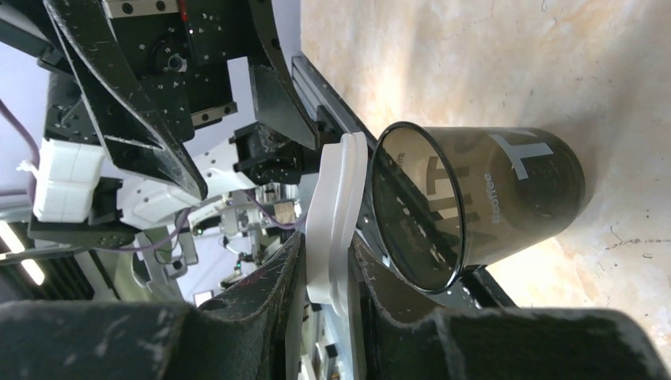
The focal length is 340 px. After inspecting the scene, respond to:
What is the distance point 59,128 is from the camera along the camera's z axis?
30.8 centimetres

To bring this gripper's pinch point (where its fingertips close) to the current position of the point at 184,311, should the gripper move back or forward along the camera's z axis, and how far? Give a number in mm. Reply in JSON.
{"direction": "back", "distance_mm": 112}

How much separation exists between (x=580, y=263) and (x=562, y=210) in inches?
1.92

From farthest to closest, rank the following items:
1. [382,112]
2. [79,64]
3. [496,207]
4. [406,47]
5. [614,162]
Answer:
[382,112] > [406,47] > [79,64] > [614,162] > [496,207]

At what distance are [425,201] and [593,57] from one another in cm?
11.1

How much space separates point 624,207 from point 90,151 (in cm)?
43.6

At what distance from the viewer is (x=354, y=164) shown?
137 mm

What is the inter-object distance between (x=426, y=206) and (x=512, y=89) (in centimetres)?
9.2

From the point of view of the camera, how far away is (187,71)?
0.248 metres

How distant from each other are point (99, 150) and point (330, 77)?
0.328 metres

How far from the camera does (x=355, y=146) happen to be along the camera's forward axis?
0.143m

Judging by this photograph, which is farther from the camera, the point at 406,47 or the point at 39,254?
the point at 39,254

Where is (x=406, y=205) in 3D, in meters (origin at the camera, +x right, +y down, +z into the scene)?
(0.044, 0.008, 0.212)

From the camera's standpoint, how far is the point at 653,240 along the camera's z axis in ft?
0.508

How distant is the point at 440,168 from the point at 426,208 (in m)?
0.026

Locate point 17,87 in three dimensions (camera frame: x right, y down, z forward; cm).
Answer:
(-57.0, -18.7, 60.5)

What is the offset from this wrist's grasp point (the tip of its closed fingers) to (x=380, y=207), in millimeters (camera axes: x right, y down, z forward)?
(32, -11, 60)

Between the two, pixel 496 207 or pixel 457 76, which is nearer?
pixel 496 207

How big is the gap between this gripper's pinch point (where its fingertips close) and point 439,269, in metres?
0.071

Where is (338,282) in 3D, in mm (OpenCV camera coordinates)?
(1, 35, 132)

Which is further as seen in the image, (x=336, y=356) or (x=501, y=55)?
(x=336, y=356)

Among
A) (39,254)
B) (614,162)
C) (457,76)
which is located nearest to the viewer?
(614,162)

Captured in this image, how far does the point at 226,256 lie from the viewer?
3.874m

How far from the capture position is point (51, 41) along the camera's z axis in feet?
0.819

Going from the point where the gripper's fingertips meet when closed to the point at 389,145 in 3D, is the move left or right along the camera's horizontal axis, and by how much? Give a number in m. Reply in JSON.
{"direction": "right", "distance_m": 0.034}

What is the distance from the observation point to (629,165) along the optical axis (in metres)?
0.159

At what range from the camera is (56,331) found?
32 millimetres
